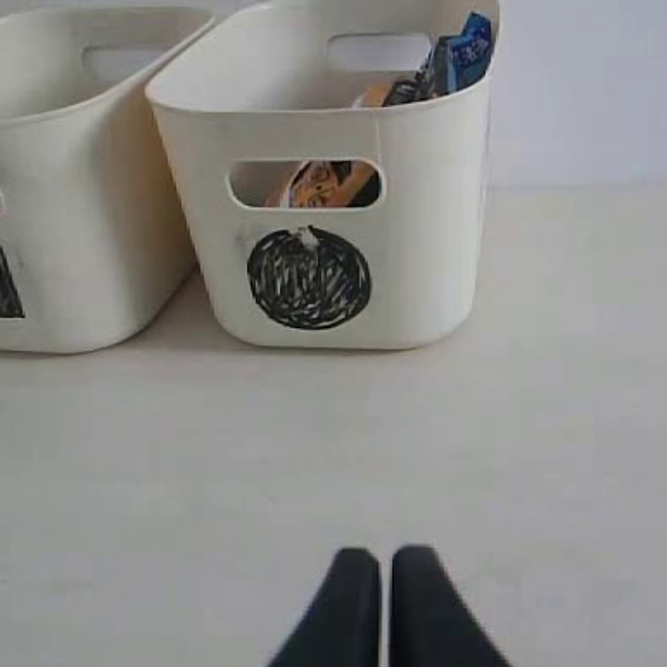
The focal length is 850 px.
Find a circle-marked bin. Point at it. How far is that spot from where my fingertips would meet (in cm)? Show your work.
Where the fingertips would meet: at (390, 604), depth: about 12.0 cm
Circle-marked bin: at (256, 94), depth: about 59.4 cm
Ahead = object depth - fingertip depth = 59.4 - 12.0 = 47.4 cm
Right of the fingertips: about -9.5 cm
Down from the fingertips: about -22.9 cm
Distance = sqrt(ahead^2 + right^2 + down^2) = sqrt(47.4^2 + (-9.5)^2 + (-22.9)^2) = 53.5 cm
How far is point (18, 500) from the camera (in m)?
0.406
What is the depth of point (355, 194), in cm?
44.2
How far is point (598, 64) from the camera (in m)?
0.608
